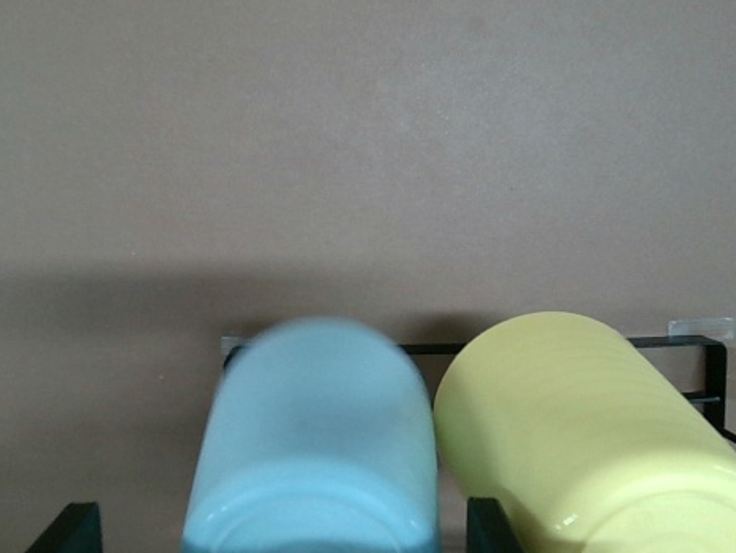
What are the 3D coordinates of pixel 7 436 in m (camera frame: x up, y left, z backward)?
(-0.076, 0.171, -0.280)

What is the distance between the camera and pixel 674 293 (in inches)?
11.74

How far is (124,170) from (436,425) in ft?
0.575

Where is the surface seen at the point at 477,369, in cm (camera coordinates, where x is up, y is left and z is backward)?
(-2.9, -3.4, -19.3)

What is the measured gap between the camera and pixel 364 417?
0.158 metres

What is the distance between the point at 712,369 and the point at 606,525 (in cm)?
20.7

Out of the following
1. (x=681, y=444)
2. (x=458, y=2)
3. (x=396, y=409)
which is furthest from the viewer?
(x=458, y=2)

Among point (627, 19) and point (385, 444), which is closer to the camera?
point (385, 444)

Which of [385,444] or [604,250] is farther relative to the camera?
[604,250]

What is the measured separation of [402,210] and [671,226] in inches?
4.93

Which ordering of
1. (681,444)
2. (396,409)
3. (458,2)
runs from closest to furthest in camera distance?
(681,444), (396,409), (458,2)

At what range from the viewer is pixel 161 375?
28.2cm

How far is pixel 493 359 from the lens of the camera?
0.192m

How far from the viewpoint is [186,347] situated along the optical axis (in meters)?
0.282

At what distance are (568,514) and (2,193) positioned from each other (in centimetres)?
26.2

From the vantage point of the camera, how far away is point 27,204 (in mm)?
268

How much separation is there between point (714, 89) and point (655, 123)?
0.098ft

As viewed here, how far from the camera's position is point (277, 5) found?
0.267 metres

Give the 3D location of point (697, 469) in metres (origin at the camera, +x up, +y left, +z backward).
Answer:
(-0.040, -0.068, -0.131)

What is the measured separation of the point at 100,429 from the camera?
28.3cm

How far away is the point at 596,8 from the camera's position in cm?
27.9

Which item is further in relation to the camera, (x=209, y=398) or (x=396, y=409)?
(x=209, y=398)
